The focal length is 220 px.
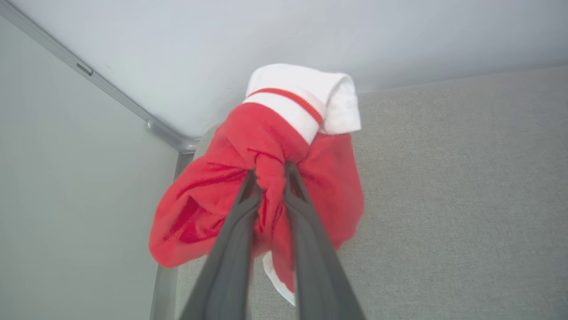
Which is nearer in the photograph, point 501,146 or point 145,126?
point 501,146

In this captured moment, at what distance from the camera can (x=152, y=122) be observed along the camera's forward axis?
67.7cm

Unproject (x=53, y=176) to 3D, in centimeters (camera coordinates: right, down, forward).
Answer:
(-44.6, 4.3, 40.5)

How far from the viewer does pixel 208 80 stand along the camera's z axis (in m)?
0.561

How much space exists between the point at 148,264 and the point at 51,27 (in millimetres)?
611

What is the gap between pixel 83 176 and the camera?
46.3cm

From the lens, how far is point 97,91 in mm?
513

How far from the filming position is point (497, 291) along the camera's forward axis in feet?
0.798

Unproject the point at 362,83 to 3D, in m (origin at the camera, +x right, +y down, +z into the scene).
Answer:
(0.216, -0.188, 0.572)

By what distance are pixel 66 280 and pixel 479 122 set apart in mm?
809

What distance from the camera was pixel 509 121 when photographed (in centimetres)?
32.8

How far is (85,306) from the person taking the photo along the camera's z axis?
0.428 metres

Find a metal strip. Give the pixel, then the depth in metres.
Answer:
[115, 93], 0.558 metres

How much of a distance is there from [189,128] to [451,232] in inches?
29.66

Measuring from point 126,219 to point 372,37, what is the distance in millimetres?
739

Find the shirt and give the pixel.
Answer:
(231, 195)

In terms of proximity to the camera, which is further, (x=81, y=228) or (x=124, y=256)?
(x=124, y=256)

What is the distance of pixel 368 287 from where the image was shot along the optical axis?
274 mm

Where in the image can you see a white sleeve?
(311, 97)

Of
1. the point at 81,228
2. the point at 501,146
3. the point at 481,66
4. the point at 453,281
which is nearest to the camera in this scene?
the point at 453,281
